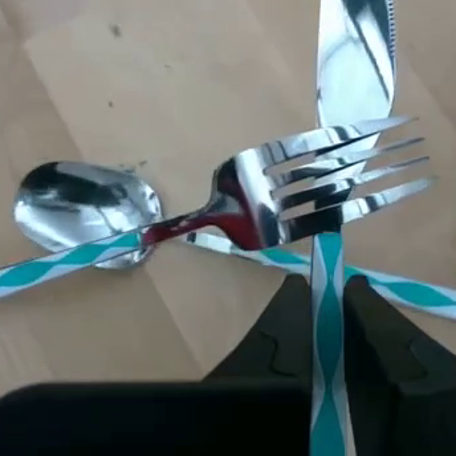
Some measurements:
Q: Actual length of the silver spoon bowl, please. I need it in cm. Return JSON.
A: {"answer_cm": 5.0}
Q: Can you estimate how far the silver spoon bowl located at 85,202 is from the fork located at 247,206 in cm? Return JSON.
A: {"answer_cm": 9.8}
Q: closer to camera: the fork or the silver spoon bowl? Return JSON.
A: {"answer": "fork"}
